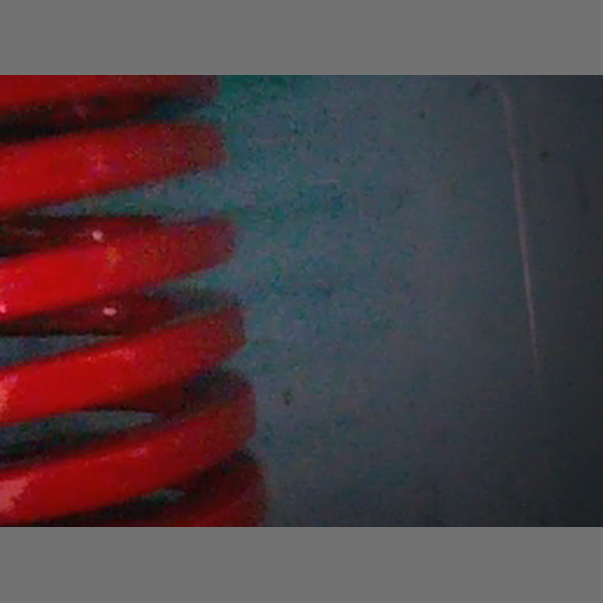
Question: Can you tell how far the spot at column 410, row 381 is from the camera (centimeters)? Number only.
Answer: 9.9

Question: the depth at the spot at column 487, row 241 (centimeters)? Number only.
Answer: 9.8

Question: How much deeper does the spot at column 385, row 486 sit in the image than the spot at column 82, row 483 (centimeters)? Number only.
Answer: 3.3

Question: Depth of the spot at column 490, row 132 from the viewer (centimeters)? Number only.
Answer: 9.8

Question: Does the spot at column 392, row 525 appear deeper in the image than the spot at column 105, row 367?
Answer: Yes

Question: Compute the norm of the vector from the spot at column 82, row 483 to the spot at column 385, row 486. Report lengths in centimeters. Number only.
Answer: 4.2

